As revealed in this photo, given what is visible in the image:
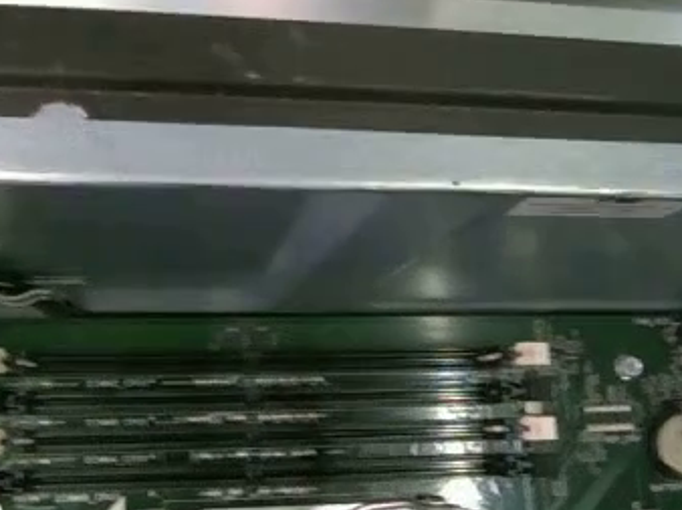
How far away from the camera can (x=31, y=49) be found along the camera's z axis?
78mm

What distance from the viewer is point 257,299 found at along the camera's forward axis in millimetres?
205

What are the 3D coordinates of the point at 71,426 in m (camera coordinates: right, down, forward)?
(-0.072, 0.046, 0.208)

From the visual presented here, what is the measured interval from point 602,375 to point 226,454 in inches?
4.62

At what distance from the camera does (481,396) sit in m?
0.237

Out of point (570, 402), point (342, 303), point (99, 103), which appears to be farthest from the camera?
point (570, 402)

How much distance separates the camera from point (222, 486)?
21.7cm

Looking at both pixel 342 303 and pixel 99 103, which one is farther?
pixel 342 303

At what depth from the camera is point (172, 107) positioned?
82mm

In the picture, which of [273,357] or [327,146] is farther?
[273,357]

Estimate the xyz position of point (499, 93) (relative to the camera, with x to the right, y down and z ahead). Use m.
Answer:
(0.017, -0.018, 0.090)

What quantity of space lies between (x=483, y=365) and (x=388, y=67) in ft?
0.542

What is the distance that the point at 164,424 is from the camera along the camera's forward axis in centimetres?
21.6

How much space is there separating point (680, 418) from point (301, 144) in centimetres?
20.4

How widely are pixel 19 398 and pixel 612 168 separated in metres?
0.161

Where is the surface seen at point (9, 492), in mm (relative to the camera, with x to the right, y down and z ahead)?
(-83, 60, 194)

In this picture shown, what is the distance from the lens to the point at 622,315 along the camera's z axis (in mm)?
255

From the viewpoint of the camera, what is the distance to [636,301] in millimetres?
235

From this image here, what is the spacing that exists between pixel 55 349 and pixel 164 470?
0.146 ft

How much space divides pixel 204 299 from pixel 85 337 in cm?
3.9

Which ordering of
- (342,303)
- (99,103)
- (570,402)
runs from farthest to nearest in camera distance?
(570,402) > (342,303) > (99,103)

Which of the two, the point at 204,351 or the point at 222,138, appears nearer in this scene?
the point at 222,138

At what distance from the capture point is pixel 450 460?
0.764 ft
